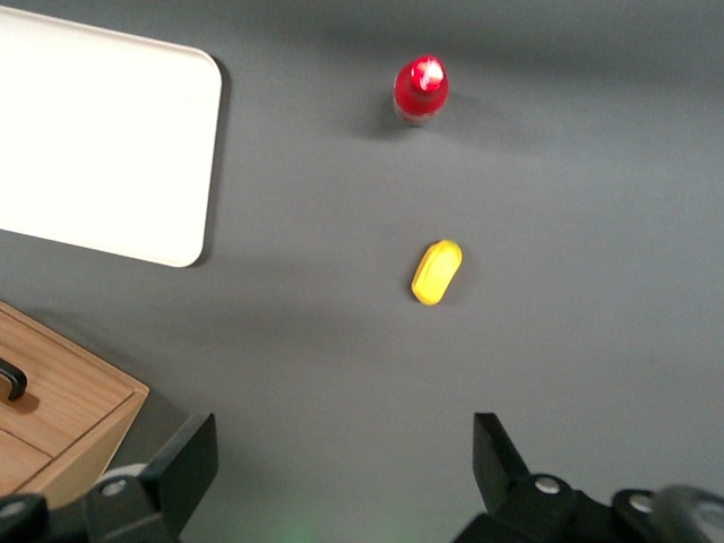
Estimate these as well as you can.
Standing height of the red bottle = 177 mm.
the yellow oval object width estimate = 41 mm.
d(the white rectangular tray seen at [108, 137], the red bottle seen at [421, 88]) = 412 mm.
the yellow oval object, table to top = 46 mm.
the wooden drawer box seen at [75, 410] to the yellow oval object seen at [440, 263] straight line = 472 mm.
